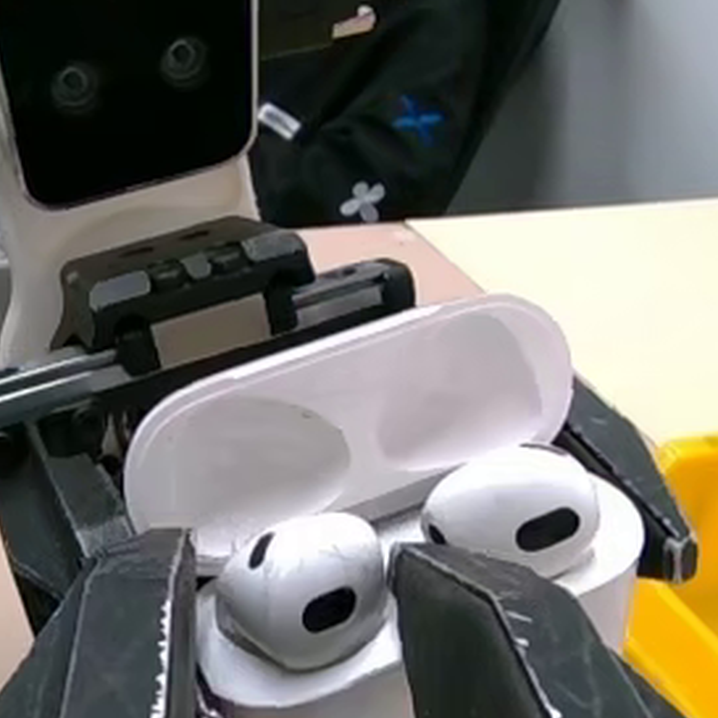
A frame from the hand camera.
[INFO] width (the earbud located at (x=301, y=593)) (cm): 2
